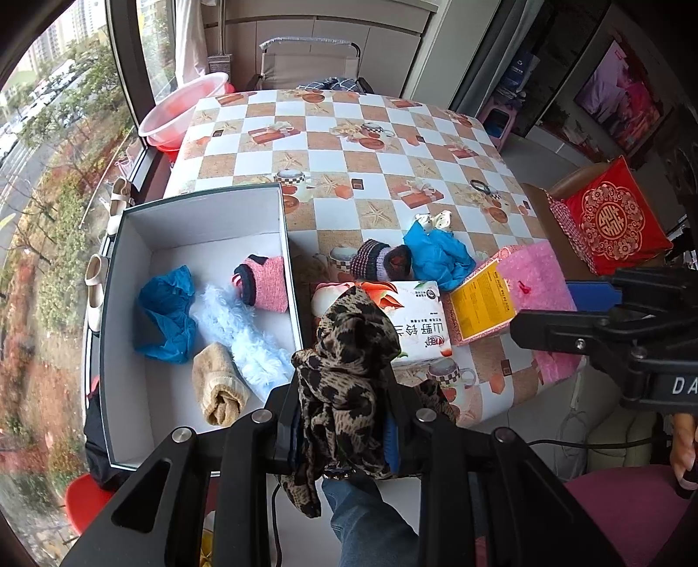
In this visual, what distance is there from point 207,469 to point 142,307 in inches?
11.20

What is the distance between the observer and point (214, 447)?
6.7 centimetres

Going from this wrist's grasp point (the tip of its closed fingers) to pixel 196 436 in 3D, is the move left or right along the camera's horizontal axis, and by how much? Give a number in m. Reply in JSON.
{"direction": "left", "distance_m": 0.045}

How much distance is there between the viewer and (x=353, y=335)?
9.1 cm

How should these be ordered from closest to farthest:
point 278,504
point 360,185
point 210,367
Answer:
point 210,367
point 360,185
point 278,504

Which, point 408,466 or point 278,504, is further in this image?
point 278,504

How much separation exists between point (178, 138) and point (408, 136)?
0.764m

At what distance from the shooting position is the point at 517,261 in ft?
0.350

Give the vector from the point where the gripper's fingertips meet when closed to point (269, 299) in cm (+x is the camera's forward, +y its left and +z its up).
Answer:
(16.4, 8.2, 3.3)

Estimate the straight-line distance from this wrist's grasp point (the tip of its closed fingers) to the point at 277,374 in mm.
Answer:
131

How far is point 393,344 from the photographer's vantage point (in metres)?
0.098

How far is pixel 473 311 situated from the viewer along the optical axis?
0.999 feet

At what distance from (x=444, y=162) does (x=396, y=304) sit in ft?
1.334

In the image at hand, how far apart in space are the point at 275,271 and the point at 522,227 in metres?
0.517

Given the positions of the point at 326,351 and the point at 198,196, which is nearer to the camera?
the point at 326,351

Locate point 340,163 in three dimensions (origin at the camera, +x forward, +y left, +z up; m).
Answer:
(0.438, 0.003, 0.240)

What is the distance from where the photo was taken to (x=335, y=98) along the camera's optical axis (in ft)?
1.682

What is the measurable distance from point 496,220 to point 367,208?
0.279 m

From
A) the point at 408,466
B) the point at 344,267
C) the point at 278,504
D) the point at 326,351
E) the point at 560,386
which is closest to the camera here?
the point at 408,466

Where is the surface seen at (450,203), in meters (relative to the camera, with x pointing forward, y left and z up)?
(0.451, -0.203, 0.177)

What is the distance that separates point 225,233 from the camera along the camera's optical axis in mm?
335

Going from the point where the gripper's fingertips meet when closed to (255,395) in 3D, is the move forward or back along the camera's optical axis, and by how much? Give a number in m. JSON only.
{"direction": "forward", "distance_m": 0.140}

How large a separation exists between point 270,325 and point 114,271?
200mm

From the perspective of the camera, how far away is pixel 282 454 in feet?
0.220

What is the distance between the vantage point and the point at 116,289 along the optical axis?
0.214m

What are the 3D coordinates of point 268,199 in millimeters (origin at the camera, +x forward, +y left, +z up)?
(298, 89, 118)

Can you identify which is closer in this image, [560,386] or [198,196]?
[198,196]
